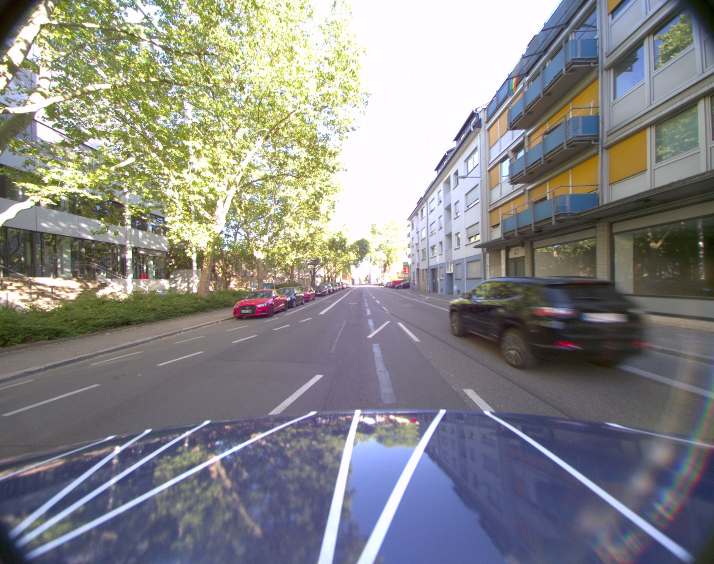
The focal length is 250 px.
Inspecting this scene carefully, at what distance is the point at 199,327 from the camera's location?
34.2ft

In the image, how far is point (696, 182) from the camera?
5.75m

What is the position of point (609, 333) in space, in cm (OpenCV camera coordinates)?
(287, 56, 286)

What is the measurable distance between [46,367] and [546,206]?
15672 millimetres

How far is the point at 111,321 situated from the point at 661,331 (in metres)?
13.5

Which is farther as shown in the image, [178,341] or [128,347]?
[178,341]

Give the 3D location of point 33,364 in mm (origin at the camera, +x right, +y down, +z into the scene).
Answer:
(-7481, 1837, 5777)

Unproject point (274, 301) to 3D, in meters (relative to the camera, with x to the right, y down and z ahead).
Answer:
(-4.41, 0.86, 13.16)

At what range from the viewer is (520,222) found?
11.4m

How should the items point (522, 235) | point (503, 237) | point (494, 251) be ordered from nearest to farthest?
point (522, 235), point (503, 237), point (494, 251)

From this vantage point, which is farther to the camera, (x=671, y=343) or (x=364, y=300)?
(x=364, y=300)

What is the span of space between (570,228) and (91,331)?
58.8 feet

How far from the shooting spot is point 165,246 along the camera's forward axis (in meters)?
27.6

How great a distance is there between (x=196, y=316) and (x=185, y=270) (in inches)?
1165

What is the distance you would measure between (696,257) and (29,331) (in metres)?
26.6

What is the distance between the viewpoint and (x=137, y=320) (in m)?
9.90

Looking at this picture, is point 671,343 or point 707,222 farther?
point 707,222

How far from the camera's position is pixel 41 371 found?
17.6ft

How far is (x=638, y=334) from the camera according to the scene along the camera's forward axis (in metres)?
2.70

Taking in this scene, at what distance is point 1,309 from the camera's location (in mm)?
7364

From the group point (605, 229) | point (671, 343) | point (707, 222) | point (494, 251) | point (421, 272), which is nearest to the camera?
point (671, 343)

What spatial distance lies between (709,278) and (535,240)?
12243 millimetres

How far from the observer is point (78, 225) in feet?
62.5
